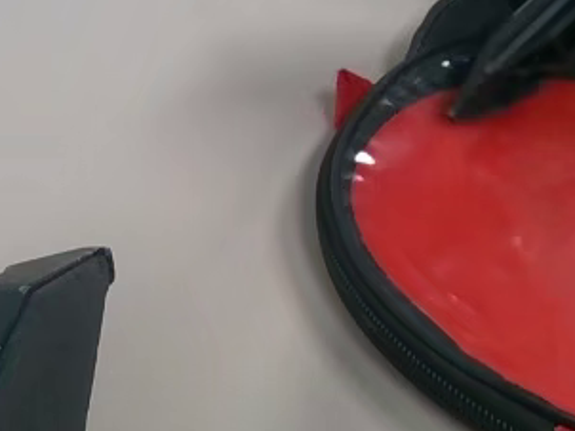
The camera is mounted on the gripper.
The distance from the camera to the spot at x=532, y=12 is 24.7 cm.
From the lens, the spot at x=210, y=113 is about 27.1 cm away.
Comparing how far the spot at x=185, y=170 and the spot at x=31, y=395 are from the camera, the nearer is the spot at x=31, y=395.
